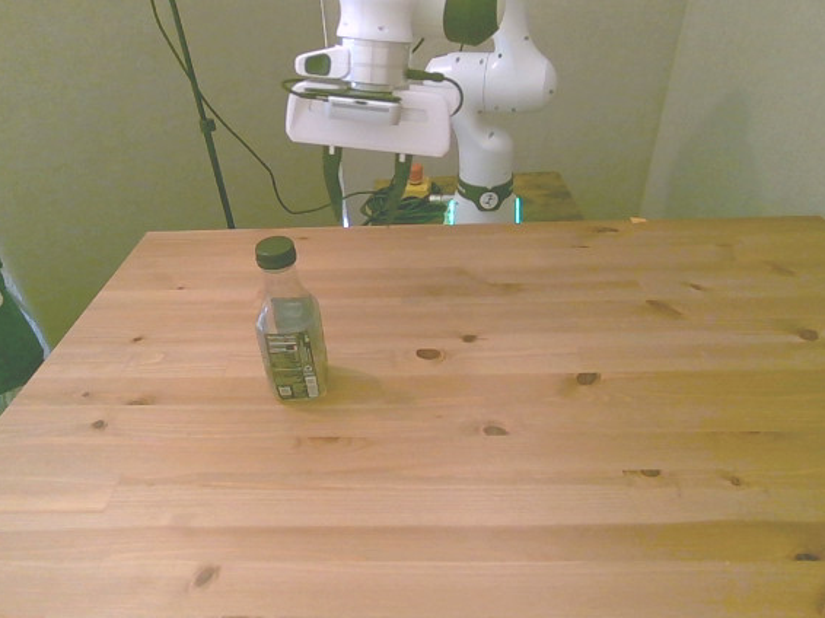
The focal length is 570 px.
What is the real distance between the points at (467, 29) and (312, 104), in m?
0.200
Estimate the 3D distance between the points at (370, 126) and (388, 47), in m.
0.093
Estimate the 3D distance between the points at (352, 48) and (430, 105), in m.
0.108
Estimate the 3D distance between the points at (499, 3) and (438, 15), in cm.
7.1
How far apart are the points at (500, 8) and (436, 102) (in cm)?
13.5
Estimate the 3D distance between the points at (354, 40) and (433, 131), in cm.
13.4
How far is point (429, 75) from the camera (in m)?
0.658
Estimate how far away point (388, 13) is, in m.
0.609
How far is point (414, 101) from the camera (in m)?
0.658
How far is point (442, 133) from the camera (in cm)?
66.9
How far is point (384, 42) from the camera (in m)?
0.616
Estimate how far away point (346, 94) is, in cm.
66.3
